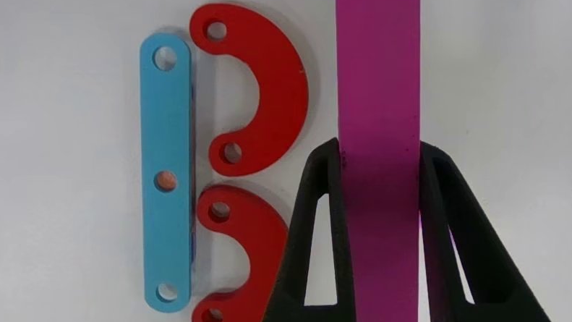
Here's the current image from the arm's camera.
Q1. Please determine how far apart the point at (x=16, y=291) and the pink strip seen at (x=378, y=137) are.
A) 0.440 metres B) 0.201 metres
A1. B

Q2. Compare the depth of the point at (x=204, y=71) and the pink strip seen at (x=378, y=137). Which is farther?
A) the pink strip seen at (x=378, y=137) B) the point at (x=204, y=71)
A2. B

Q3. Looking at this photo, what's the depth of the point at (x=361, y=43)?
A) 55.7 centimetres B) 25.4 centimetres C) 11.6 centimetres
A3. C

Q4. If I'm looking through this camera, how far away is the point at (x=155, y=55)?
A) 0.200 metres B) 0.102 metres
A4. A

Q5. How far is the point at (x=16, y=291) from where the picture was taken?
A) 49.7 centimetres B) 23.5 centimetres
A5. B

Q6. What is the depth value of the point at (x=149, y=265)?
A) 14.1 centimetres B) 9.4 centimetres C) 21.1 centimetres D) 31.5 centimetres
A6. C

